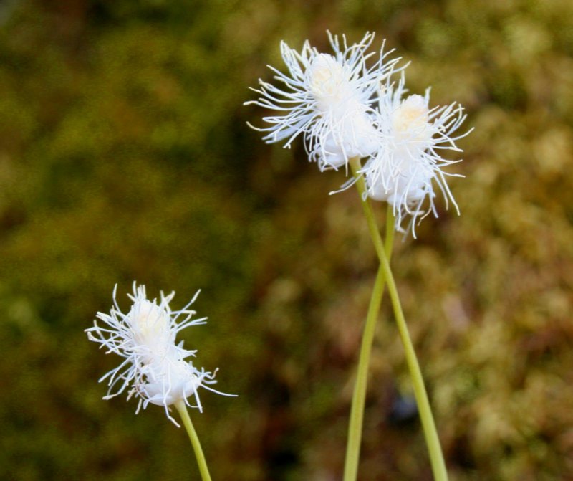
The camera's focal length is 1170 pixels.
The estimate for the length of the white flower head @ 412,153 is 21 mm.
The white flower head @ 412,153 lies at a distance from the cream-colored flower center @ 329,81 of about 16 mm.
